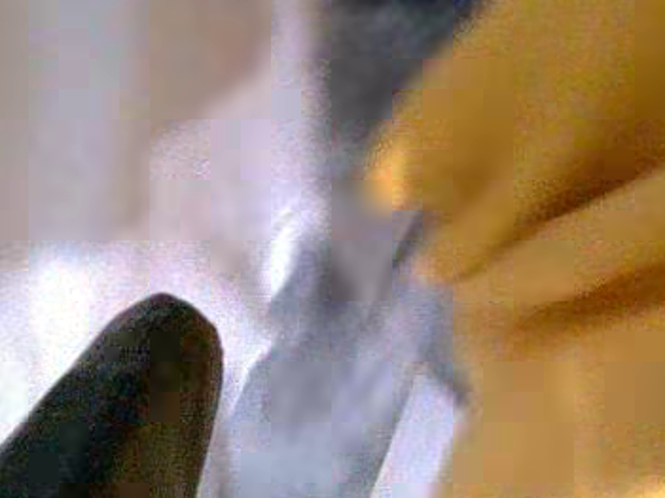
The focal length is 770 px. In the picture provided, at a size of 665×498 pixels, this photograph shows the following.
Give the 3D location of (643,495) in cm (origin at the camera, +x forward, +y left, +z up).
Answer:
(9.3, -4.0, -3.2)

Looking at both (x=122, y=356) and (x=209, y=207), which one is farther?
(x=209, y=207)

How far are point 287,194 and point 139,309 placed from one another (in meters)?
0.593

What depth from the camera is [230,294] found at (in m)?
0.654

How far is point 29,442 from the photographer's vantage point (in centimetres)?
6.9

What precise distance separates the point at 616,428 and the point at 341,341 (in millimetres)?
561

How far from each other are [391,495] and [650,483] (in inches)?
21.99

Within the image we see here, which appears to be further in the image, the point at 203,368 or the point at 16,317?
the point at 16,317

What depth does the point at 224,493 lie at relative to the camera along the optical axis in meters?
0.612

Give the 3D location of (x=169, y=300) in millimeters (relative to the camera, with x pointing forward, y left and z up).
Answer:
(98, 20, -7)

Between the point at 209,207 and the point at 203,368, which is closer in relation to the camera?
the point at 203,368

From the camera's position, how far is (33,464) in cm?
6.7

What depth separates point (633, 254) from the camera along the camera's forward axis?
94mm

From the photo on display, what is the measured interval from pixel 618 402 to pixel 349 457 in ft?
1.821

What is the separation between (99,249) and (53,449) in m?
0.615

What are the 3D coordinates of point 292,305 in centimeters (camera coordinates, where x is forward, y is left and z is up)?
(65.6, 3.3, -4.9)

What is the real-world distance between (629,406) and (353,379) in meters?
0.562

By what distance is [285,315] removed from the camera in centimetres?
65.3

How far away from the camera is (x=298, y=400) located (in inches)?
25.02

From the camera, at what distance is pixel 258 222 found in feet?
2.210

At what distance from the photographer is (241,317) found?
2.131 ft
